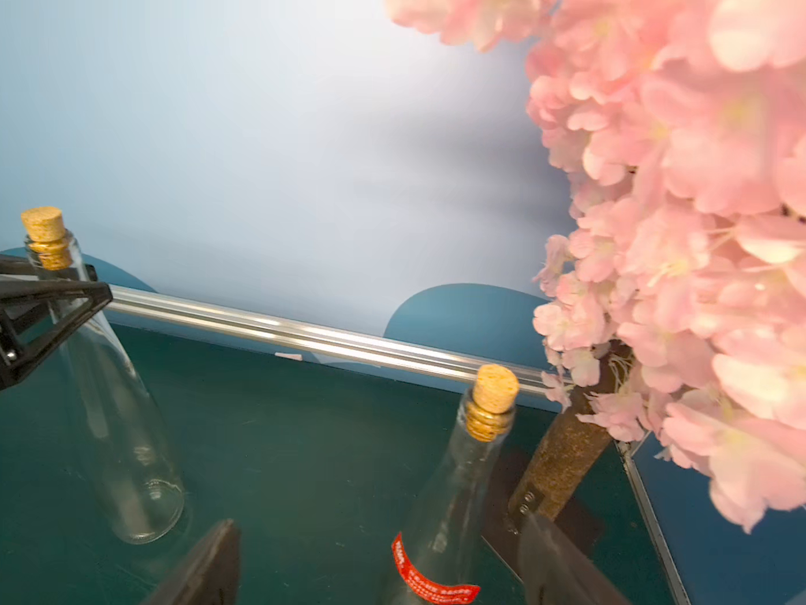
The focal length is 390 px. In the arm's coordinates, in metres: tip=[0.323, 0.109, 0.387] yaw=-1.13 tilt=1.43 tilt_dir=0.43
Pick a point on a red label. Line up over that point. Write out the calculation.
Red label: at (428, 587)
Where the gripper would land: below the image
Offset right in the image ≈ 0.058 m
Offset up in the image ≈ 0.082 m
Image right, in the arm's axes = (cos(yaw), sin(yaw)) = (cos(-1.13), sin(-1.13)) = (0.427, -0.904)
Image up, in the arm's axes = (-sin(yaw), cos(yaw)) = (0.904, 0.427)
Move = offset right × image right + offset up × image up = 0.058 × (0.427, -0.904) + 0.082 × (0.904, 0.427) = (0.099, -0.017) m
Target = tip + move = (0.323, 0.109) + (0.099, -0.017) = (0.422, 0.092) m
Distance to move = √(0.099² + (-0.017)²) = 0.100 m
Lined up to begin with (within 0.02 m)? 0.100 ≥ 0.02, so no
